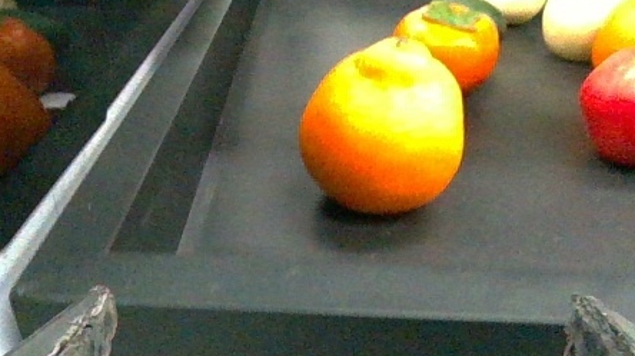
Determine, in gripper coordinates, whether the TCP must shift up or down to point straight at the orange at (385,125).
down
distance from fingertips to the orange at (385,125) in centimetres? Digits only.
18.2
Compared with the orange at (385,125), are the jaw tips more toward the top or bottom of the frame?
bottom
